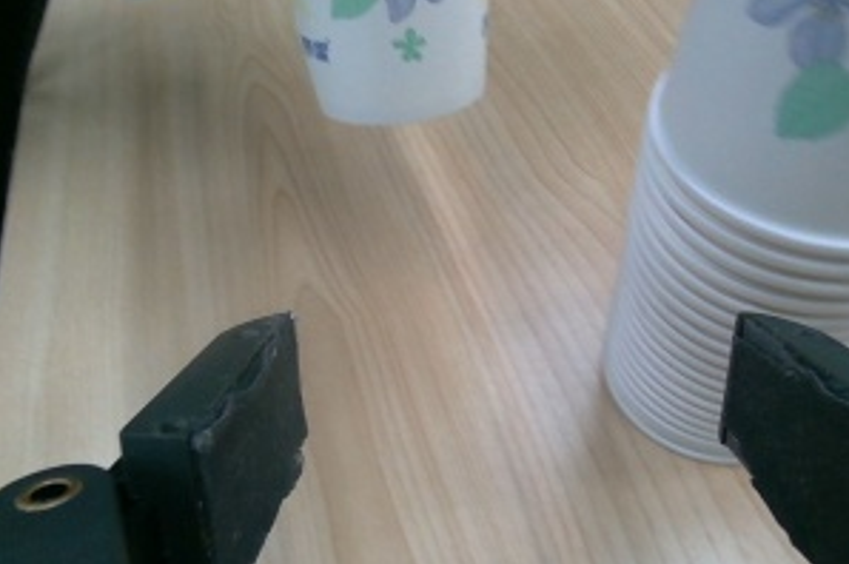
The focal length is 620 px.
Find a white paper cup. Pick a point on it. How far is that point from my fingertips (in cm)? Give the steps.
Where the fingertips would meet: pixel (511, 354), depth ≈ 11.2 cm
White paper cup: pixel (391, 29), depth ≈ 16.4 cm
Forward = object depth - fingertip depth = 16.4 - 11.2 = 5.2 cm
Right of the fingertips ≈ -2.8 cm
Down from the fingertips ≈ -8.3 cm
Distance = sqrt(forward^2 + right^2 + down^2) = sqrt(5.2^2 + (-2.8)^2 + (-8.3)^2) = 10.2 cm
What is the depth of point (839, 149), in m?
0.10
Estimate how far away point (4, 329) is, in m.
0.25
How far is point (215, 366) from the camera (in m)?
0.08
